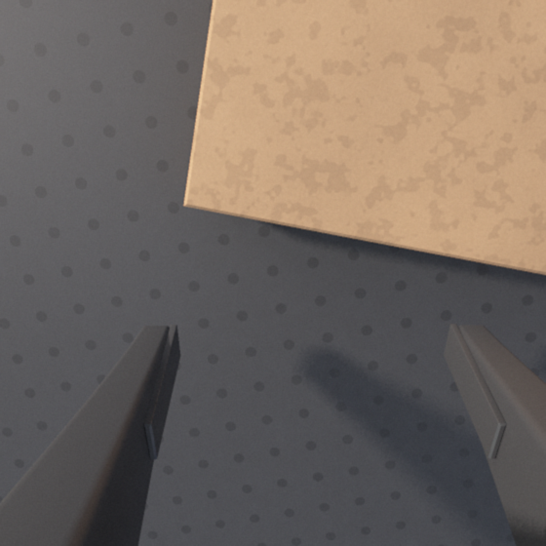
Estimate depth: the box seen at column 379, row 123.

0.123 m from the camera.

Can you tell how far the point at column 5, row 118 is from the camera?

Approximately 0.150 m.

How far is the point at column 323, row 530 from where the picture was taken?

The camera is 0.185 m from the point at column 323, row 530.

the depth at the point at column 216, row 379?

Its depth is about 0.170 m.

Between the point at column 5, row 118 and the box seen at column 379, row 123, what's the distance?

It comes to 0.104 m.

